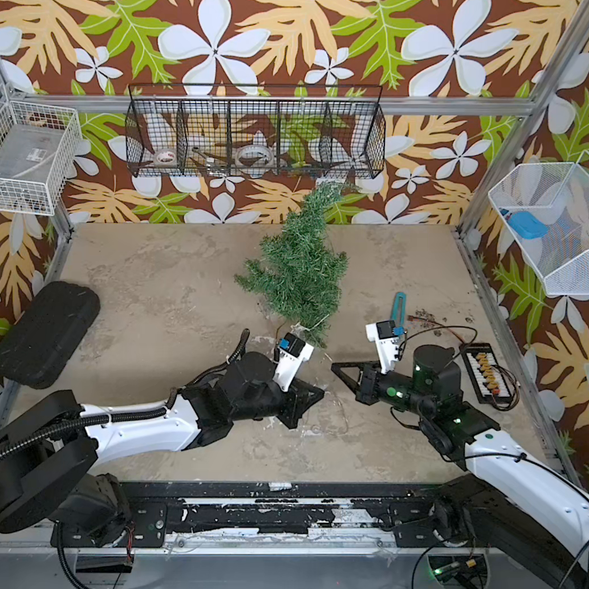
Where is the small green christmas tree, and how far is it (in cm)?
(298, 272), 79.0 cm
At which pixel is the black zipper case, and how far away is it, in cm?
(52, 323), 95.6 cm
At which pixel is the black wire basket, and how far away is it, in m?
(243, 130), 0.987 m
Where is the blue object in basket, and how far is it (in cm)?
(529, 226), 87.4 cm
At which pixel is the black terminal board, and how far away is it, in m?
(486, 373), 0.928 m
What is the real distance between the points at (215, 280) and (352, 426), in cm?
48.4
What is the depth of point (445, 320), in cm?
103.6
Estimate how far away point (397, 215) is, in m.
1.253
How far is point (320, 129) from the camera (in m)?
0.986
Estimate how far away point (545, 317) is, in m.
0.938
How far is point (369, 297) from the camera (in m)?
1.076
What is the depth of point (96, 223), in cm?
125.9
